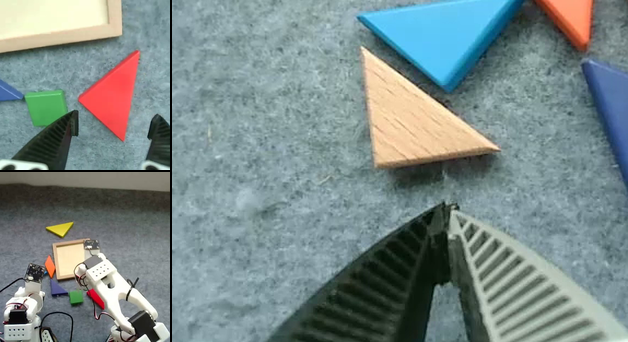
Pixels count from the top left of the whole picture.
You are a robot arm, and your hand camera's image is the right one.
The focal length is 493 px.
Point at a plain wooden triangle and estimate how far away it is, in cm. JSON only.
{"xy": [411, 118], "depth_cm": 13.3}
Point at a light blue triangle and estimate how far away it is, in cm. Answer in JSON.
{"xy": [443, 32], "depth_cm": 13.4}
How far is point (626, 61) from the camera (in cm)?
13.5
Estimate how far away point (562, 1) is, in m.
0.130
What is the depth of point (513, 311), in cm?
8.7
